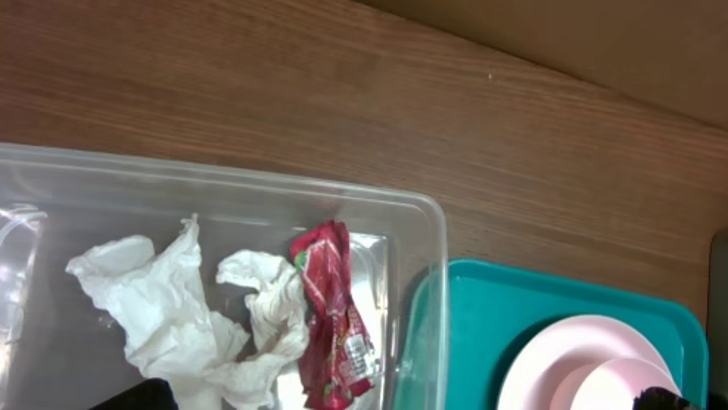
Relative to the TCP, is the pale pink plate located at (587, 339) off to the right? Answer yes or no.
yes

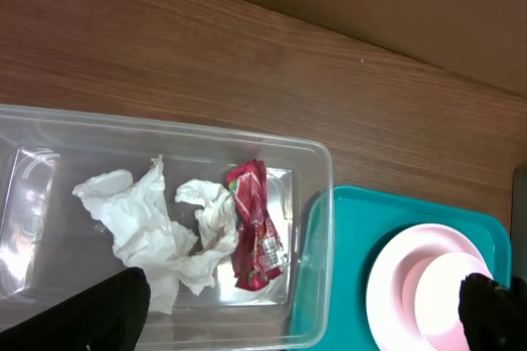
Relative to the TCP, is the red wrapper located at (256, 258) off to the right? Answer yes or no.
no

